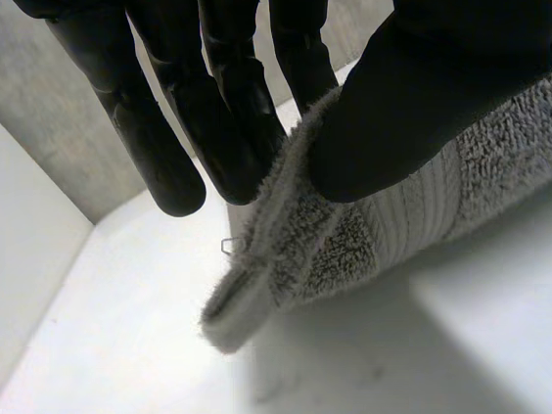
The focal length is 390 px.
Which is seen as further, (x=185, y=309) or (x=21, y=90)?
(x=21, y=90)

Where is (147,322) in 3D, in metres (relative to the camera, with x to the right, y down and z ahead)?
(-0.105, 0.095, 0.316)

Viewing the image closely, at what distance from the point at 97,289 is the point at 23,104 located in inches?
15.05

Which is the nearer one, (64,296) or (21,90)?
(64,296)

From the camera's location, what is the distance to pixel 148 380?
9.95 inches

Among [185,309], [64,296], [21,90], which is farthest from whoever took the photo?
[21,90]

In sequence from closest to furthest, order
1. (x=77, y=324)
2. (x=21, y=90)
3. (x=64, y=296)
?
(x=77, y=324), (x=64, y=296), (x=21, y=90)

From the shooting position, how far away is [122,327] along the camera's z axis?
0.331 meters

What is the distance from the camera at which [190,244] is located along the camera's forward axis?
0.402 metres

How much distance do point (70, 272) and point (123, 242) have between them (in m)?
0.096

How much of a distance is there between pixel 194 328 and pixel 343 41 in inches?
23.20

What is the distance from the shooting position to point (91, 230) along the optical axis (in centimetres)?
68.3

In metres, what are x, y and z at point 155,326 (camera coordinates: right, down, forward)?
(-0.096, 0.095, 0.305)

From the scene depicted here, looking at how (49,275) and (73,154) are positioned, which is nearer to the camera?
(49,275)

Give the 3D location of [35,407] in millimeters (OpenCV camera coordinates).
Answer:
(-186, 156, 299)

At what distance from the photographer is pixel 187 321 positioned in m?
0.287

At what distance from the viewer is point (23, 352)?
40.2cm

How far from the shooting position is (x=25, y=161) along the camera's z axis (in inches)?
24.82

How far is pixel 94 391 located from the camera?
0.898 ft

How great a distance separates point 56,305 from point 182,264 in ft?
0.688

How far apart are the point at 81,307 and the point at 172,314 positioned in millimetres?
170

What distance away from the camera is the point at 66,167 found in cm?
67.5

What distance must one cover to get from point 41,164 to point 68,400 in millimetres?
505
